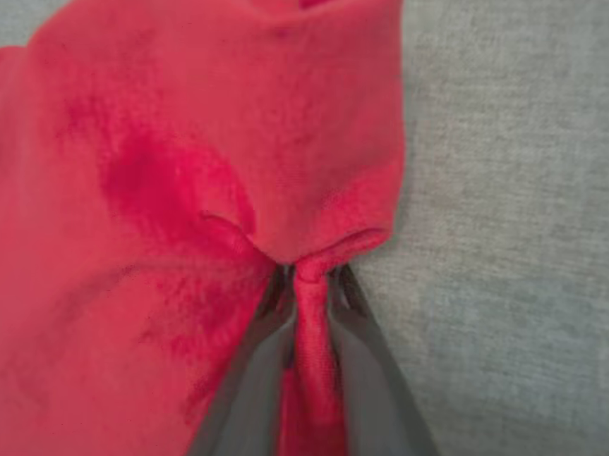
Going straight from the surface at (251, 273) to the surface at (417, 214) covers 4.7cm.
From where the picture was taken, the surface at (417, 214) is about 9.4cm away.
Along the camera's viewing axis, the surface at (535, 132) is 8.8cm out.
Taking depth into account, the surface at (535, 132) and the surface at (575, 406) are 6.7cm apart.
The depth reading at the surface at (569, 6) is 9.0cm.
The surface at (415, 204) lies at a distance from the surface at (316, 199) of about 3.0cm.
